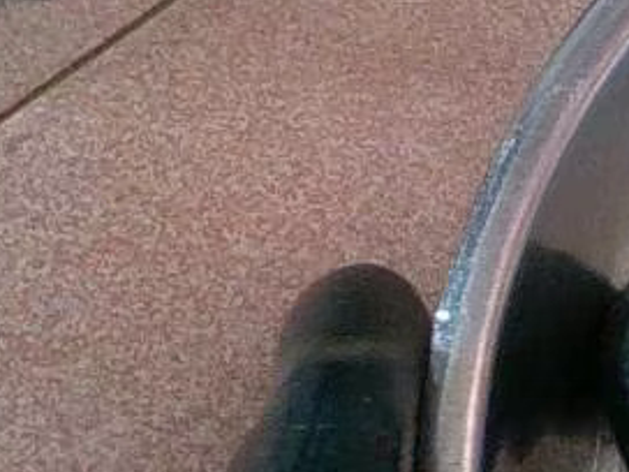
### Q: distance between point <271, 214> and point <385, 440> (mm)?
around 63mm

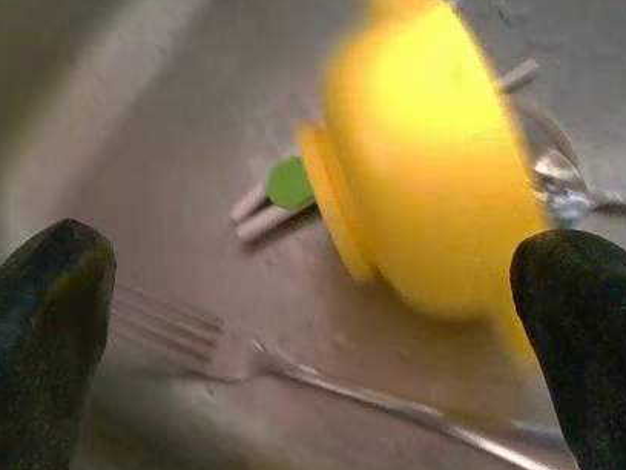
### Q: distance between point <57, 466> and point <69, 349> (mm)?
around 14mm

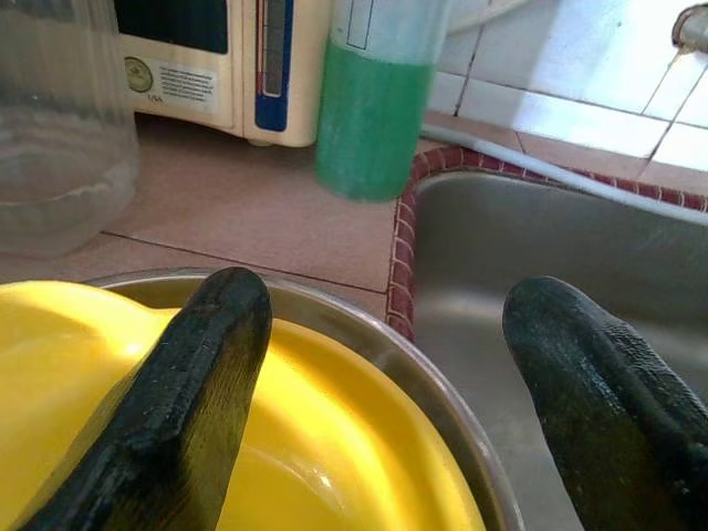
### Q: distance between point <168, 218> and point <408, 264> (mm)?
around 128mm

